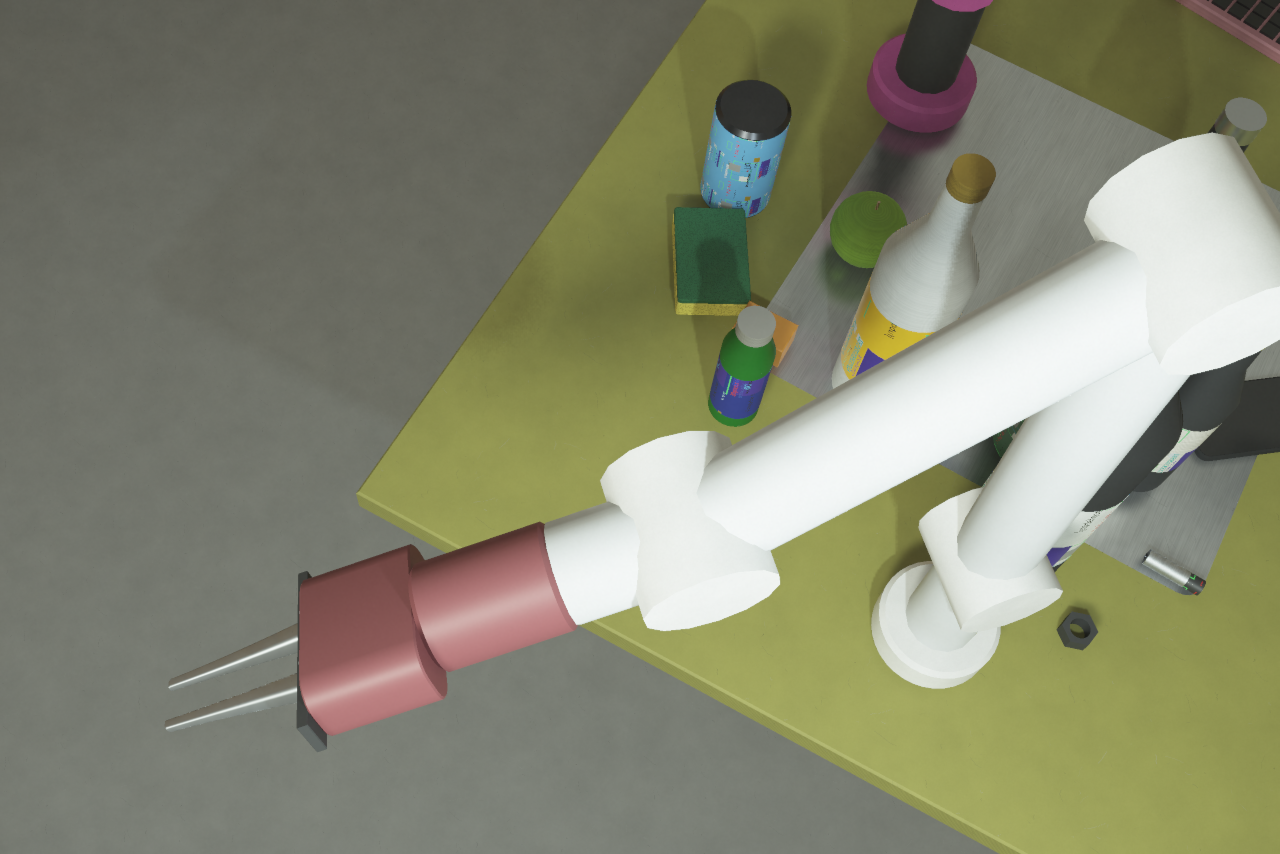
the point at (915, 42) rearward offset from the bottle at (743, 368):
0.18m
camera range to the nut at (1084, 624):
1.11m
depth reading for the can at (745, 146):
1.17m
